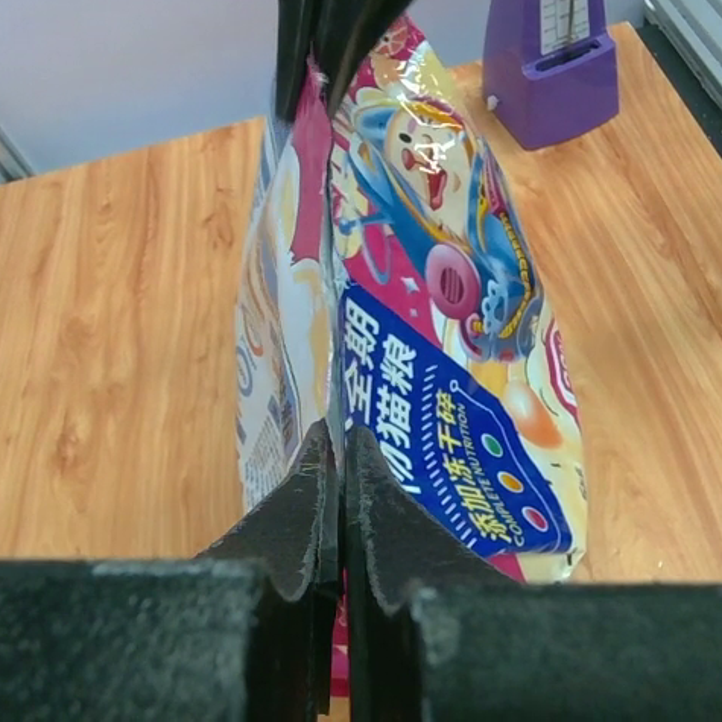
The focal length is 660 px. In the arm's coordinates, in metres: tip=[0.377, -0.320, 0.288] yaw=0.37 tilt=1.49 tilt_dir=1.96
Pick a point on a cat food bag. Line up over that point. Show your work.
Cat food bag: pixel (399, 341)
Going straight down, the gripper lands at: (473, 660)
Gap right in the picture ≈ 0.002 m
Gap up in the picture ≈ 0.075 m
Picture right, in the arm's axes = (cos(yaw), sin(yaw)) = (cos(0.37), sin(0.37)) = (0.932, 0.362)
Picture up, in the arm's axes = (-sin(yaw), cos(yaw)) = (-0.362, 0.932)
Move = gap right · picture right + gap up · picture up = 0.002 · (0.932, 0.362) + 0.075 · (-0.362, 0.932) = (-0.025, 0.071) m
New position = tip + move = (0.377, -0.320) + (-0.025, 0.071) = (0.352, -0.249) m
Length of the move = √((-0.025)² + 0.071²) = 0.075 m
Lined up before moving (within 0.02 m)? 0.075 ≥ 0.02, so no
